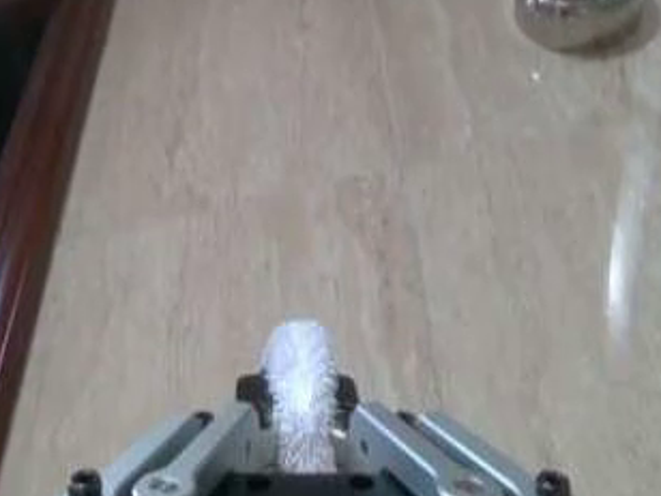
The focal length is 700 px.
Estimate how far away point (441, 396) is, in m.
0.36
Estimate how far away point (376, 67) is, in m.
0.55
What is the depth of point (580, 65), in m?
0.50
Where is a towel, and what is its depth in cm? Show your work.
Position in the image: (299, 370)
Endpoints: (271, 395), (335, 395)
Apparent size = 335 − 271 = 64 px
Actual size ≈ 1.8 cm
Distance = focal length × actual size ÷ apparent size = 700 × 1.8 ÷ 64 = 19.7 cm
